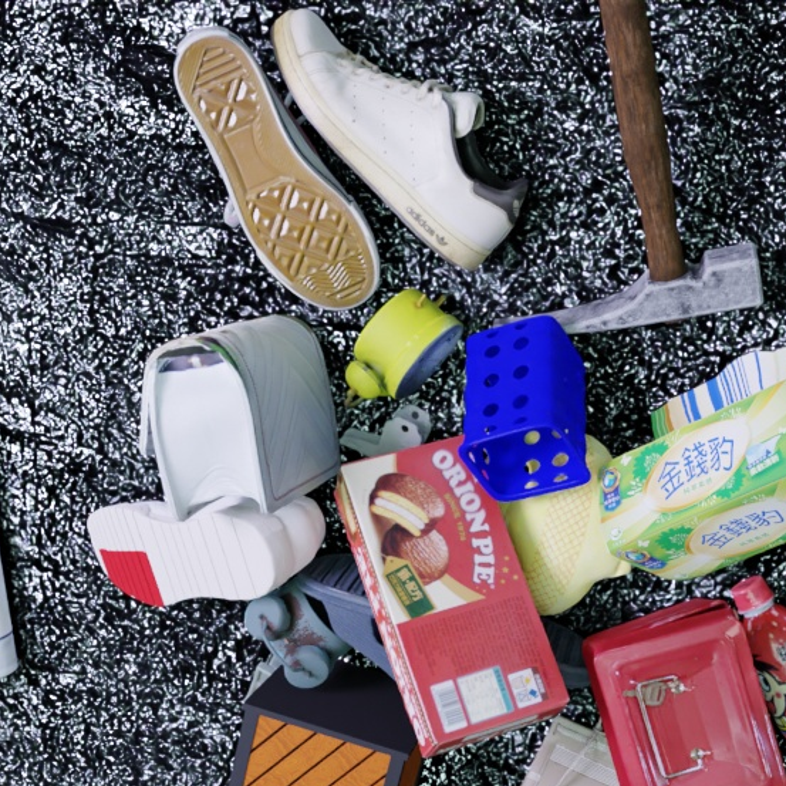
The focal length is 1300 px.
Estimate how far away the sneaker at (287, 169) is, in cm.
104.0
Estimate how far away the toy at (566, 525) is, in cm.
108.7
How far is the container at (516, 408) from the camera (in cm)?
102.7
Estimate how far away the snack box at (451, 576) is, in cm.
103.1
